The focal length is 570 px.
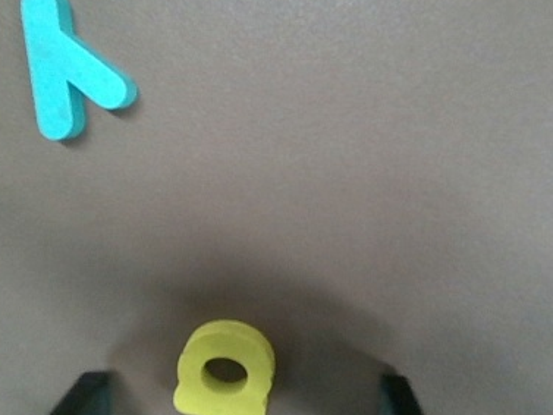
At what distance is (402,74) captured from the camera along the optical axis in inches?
5.37

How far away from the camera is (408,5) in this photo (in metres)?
0.133

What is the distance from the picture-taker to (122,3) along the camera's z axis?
5.36 inches

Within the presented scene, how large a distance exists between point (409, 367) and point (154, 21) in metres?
0.110

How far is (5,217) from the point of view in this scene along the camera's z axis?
0.486ft

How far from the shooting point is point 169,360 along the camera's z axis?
0.506ft

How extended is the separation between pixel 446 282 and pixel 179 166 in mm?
74

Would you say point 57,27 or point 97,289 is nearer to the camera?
point 57,27

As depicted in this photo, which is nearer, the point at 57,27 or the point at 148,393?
the point at 57,27

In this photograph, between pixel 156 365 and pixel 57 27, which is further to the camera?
pixel 156 365

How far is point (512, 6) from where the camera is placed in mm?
132

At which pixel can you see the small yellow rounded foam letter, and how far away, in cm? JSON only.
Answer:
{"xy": [225, 371], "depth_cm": 15.3}

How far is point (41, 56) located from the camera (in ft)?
0.431

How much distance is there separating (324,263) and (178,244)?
3.8cm

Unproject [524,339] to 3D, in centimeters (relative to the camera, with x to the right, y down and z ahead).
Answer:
(6.5, 3.5, 14.8)

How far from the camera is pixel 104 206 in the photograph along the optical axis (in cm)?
14.6

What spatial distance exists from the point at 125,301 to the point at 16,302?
1.16 inches

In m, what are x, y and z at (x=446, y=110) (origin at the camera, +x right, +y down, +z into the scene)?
(0.042, -0.024, 0.138)
